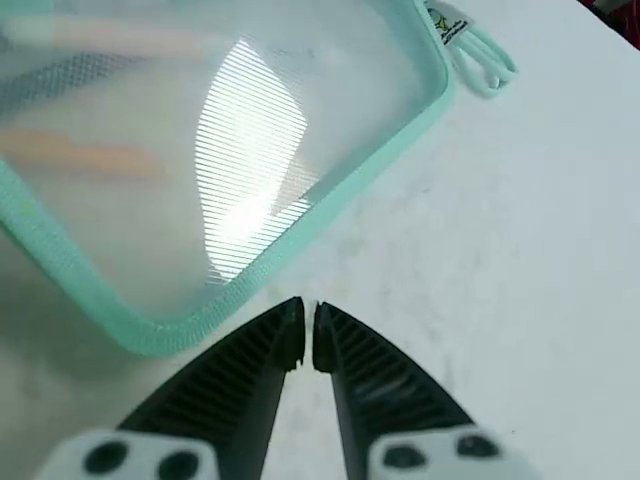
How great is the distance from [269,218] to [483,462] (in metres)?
0.13

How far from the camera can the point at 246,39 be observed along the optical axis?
0.697ft

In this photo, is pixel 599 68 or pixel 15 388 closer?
pixel 15 388

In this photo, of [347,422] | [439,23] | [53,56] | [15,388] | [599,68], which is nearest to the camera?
[347,422]

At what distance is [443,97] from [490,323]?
0.411ft

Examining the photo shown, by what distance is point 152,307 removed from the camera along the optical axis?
0.510 ft

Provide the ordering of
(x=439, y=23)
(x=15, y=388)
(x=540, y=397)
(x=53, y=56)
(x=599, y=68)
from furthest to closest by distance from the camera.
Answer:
(x=599, y=68) → (x=439, y=23) → (x=540, y=397) → (x=53, y=56) → (x=15, y=388)

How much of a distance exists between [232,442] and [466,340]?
0.492 feet

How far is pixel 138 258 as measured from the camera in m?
0.16

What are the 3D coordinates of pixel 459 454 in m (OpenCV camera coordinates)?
(0.021, 0.035, 0.073)

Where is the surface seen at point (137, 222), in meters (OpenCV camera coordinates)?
(-0.069, -0.006, 0.163)

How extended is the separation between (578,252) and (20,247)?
27.0 cm

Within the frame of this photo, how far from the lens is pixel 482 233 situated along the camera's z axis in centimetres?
23.5

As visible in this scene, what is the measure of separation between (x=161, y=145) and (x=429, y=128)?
140mm

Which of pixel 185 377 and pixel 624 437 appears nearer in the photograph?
pixel 185 377

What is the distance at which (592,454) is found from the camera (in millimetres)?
216

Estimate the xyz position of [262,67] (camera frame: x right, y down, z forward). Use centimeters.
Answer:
(-3.2, -8.1, 21.1)

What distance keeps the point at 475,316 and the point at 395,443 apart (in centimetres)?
15.1

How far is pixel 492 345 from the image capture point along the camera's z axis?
21.2 cm

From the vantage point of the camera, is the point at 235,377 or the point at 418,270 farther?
the point at 418,270

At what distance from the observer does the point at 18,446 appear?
0.13m

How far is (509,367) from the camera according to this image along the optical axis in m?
0.21

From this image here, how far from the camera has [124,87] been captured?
7.04 inches
